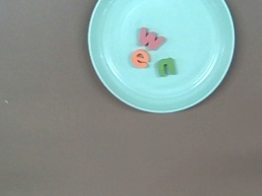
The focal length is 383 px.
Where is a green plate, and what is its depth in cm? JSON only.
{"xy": [188, 0], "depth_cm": 51.7}
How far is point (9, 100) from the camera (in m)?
0.568
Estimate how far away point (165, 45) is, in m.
0.536
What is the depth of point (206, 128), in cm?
57.2
